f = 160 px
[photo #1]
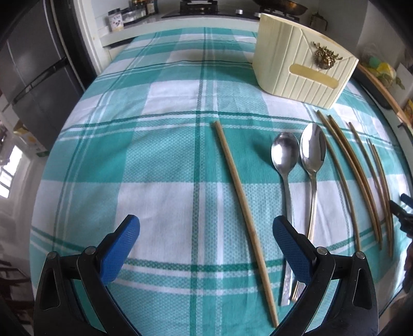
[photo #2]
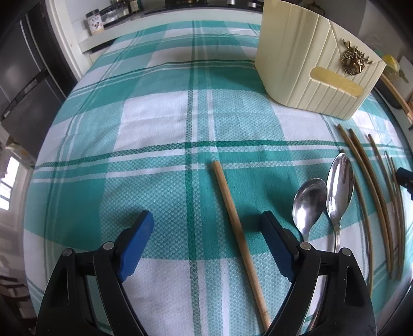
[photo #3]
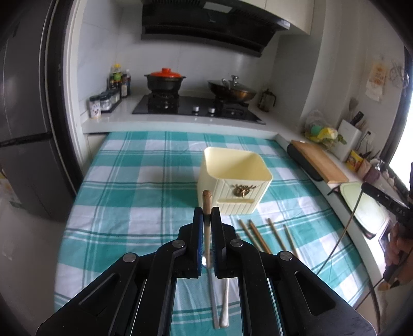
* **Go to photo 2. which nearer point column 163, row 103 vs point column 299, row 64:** Point column 299, row 64.
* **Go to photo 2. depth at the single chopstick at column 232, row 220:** 11.2 centimetres.
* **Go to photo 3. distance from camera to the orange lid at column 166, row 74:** 75.3 centimetres.
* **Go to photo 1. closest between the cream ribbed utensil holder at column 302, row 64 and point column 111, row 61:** The cream ribbed utensil holder at column 302, row 64.
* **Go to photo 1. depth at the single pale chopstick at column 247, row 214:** 13.6 centimetres.
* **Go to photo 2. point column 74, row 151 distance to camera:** 14.5 centimetres.
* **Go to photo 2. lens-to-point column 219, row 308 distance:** 8.4 centimetres.
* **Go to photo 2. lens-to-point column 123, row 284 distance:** 9.1 centimetres.
